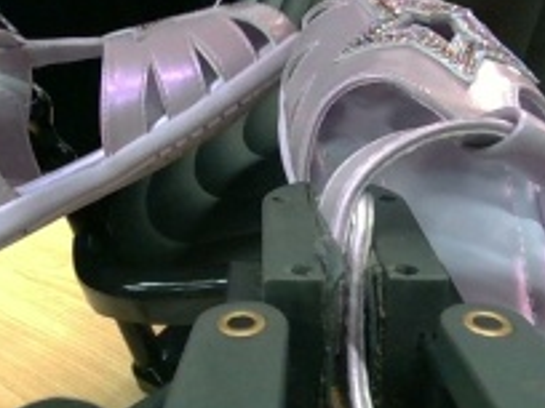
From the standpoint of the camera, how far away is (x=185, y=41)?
196 mm

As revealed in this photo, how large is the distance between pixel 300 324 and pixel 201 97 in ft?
0.43

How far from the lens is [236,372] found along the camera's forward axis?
0.213 feet

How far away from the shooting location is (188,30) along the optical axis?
0.20 metres

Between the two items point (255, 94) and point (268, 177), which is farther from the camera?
point (268, 177)

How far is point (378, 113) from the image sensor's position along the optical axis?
0.12 m

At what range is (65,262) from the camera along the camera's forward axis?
0.46 m

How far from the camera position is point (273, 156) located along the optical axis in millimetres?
260

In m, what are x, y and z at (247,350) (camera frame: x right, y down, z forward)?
(-0.003, 0.017, 0.068)

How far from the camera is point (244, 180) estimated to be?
0.26m

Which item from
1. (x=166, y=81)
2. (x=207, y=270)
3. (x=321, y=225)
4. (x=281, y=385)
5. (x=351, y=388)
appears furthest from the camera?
(x=207, y=270)

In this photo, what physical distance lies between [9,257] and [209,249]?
311 mm

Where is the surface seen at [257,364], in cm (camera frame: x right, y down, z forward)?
(-0.2, 1.8, 6.6)

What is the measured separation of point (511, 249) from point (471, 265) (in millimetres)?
10

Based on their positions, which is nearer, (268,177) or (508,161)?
(508,161)

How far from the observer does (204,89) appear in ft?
0.64

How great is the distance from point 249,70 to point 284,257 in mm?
124
